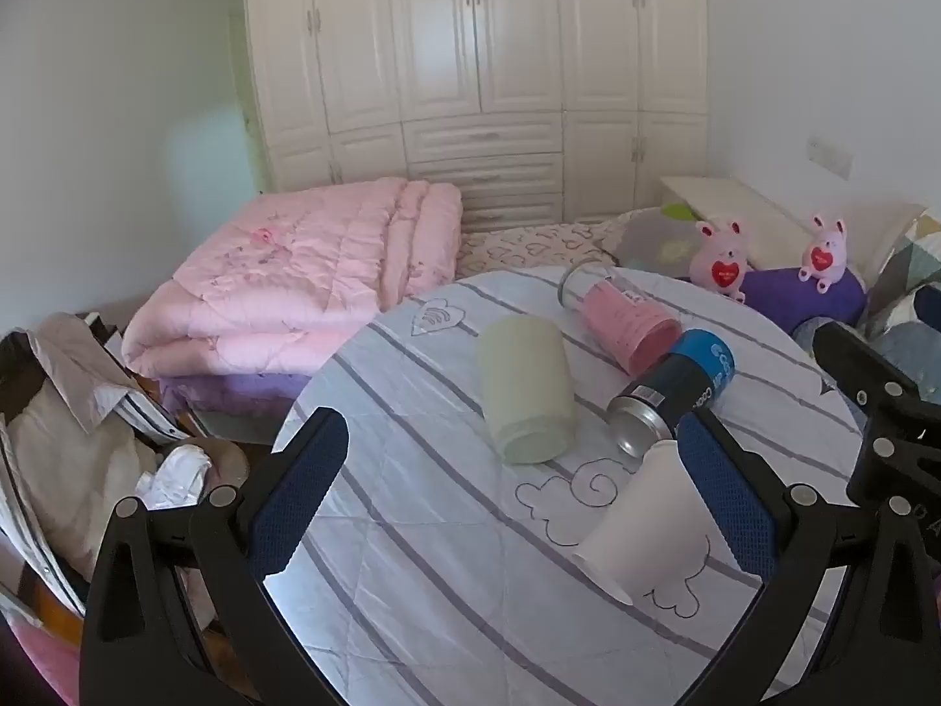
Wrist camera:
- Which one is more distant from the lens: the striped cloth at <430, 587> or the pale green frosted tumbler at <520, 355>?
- The pale green frosted tumbler
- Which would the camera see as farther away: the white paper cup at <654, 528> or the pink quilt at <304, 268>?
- The pink quilt
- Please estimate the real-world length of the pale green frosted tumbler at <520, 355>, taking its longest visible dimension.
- 11.9 centimetres
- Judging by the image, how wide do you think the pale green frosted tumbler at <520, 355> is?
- 6.8 centimetres
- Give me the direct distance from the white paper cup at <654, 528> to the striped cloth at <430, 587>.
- 14.5 centimetres
